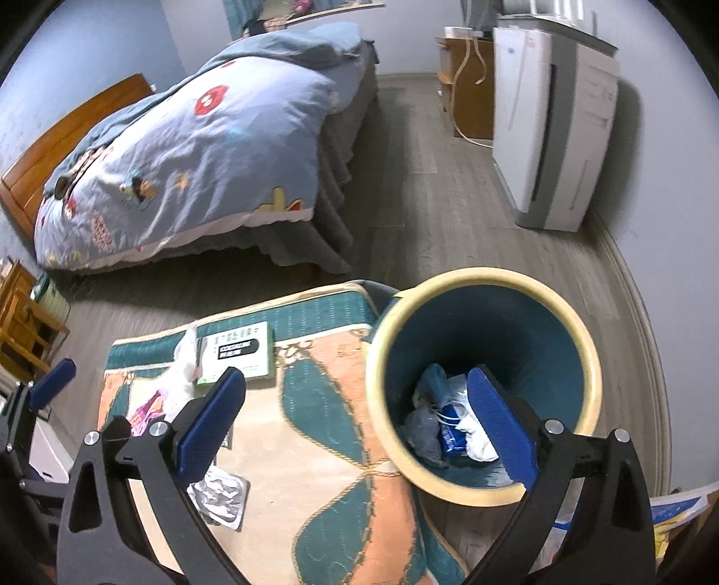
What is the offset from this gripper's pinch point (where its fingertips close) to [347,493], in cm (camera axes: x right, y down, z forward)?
(-0.9, 15.7, 9.0)

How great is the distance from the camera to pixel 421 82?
1.967m

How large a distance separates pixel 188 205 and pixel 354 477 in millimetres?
521

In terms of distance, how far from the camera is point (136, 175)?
0.451m

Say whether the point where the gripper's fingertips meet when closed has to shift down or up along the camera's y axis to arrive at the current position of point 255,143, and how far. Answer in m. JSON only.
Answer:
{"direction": "up", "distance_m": 0.251}

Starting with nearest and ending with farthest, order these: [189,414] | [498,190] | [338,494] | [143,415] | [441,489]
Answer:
1. [189,414]
2. [441,489]
3. [338,494]
4. [143,415]
5. [498,190]

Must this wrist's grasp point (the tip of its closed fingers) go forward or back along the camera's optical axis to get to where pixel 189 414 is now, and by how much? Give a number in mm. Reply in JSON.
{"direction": "back", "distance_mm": 57}

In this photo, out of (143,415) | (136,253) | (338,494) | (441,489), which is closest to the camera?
(441,489)

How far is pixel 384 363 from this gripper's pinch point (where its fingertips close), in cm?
14.3

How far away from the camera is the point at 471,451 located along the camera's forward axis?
1.104ft

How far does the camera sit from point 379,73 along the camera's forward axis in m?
2.118

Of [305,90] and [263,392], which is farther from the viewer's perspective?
[305,90]

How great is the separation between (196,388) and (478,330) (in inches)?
15.72

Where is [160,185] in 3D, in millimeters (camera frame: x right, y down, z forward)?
(-422, -236, 453)

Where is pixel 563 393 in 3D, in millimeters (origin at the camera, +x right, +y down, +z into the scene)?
(250, 118, 248)

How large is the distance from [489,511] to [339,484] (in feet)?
1.075

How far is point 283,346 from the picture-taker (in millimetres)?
332

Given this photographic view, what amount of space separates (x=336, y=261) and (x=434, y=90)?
200.8 centimetres

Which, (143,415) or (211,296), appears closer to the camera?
(143,415)

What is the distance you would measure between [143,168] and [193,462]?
2.201ft

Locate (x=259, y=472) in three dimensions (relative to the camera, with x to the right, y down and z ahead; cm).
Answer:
(-10.5, 19.4, 24.4)

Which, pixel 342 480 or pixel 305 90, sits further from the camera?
pixel 305 90

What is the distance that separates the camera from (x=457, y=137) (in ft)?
3.570

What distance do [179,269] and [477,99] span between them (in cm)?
137.3

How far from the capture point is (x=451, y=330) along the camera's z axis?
0.368 m

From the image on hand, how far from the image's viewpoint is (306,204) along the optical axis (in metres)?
0.393

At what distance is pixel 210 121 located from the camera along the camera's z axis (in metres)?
0.346
